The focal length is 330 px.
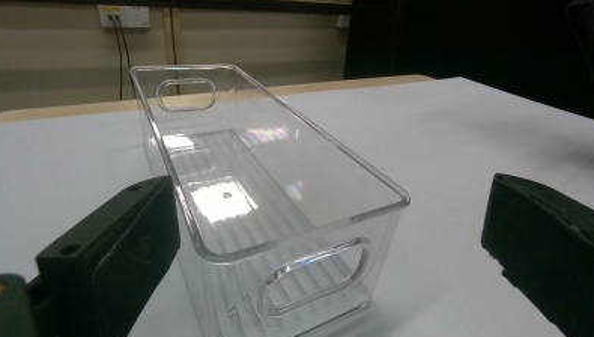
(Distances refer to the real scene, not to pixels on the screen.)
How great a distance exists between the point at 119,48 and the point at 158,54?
15.4cm

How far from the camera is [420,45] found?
1428 millimetres

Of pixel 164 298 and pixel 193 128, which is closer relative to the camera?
pixel 164 298

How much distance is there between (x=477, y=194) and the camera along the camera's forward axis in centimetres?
30.2

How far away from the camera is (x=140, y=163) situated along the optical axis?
0.979 ft

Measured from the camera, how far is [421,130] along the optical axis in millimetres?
426

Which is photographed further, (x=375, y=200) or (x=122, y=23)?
(x=122, y=23)

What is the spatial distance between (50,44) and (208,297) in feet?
4.786

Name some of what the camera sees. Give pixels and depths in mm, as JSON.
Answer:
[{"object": "bin", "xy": [269, 190], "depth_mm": 276}]

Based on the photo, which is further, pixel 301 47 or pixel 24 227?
pixel 301 47

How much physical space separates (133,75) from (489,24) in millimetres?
1254

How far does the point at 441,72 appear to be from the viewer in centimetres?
135.7

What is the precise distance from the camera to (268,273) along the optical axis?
12.9cm

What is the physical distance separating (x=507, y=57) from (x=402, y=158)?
1.013 m

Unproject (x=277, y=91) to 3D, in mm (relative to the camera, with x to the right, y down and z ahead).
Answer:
(-34, -135, 567)

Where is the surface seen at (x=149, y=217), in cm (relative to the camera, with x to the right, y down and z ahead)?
(-3.5, 1.2, 7.8)

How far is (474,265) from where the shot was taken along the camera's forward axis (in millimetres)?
222

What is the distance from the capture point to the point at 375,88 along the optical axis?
0.576m
